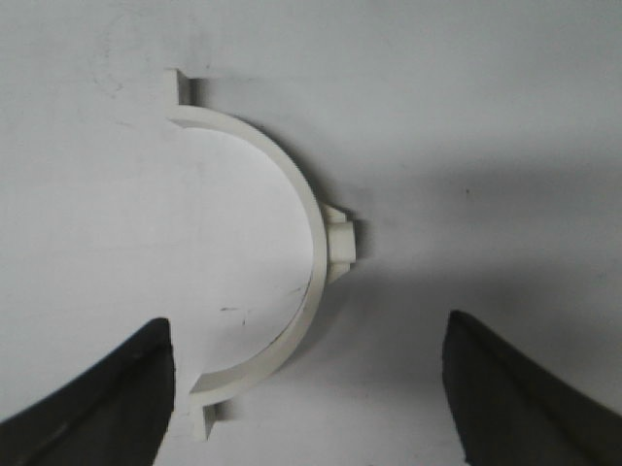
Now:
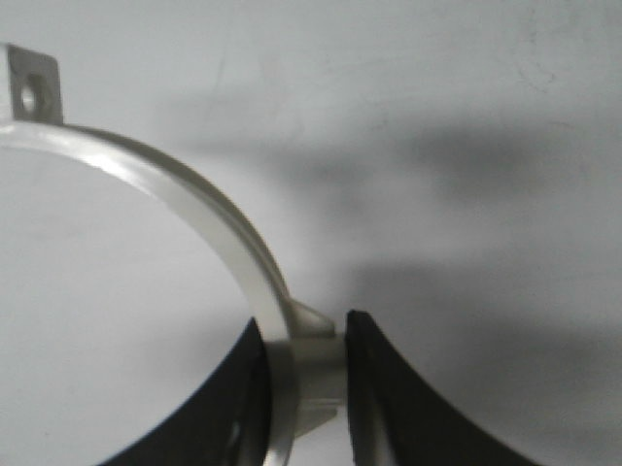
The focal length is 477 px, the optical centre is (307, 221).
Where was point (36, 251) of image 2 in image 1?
out of view
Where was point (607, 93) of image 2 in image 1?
[161, 103]
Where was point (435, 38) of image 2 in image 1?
[32, 45]
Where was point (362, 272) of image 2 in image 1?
out of view
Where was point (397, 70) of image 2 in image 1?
[1, 67]
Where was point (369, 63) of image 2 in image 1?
out of view
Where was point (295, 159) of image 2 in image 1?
out of view
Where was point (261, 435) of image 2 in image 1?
on the gripper
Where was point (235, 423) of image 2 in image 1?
on the gripper
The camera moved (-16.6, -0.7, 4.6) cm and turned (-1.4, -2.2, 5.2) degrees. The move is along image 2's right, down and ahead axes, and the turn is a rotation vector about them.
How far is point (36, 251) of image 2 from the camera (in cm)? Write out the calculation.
Match in image 1: out of view, so can't triangulate
Estimated depth ≈ 18.1 cm
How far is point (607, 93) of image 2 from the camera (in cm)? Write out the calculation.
Match in image 1: (161, 103)
Lens distortion: small
Without the rotation = (161, 103) rotated by (1.4, 2.2, -5.2) degrees = (169, 105)
Parallax in x = 169 − 607 = -438 px
Pixels from centre = 169 − 307 = -138 px
Depth = (focal length × move right − pixels from centre × move ahead) / parallax = (477 × (-16.6) − (-138) × 4.6) / (-438) = (-7918.2 − (-634.8)) / (-438) = -7283.4 / (-438) = 16.6 cm
